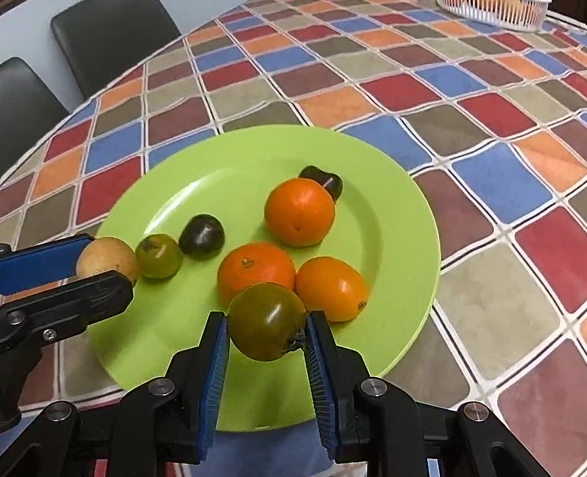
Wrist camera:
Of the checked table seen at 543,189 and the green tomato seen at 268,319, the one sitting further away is the checked table.
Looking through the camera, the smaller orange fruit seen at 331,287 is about 16.1 centimetres away.
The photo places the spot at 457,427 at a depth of 6.9 centimetres.
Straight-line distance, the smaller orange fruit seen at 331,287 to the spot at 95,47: 98.4 centimetres.
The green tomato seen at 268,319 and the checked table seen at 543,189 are 24.0 centimetres apart.
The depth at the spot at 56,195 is 29.2 centimetres.
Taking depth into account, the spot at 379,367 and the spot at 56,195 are 33.0 centimetres apart.
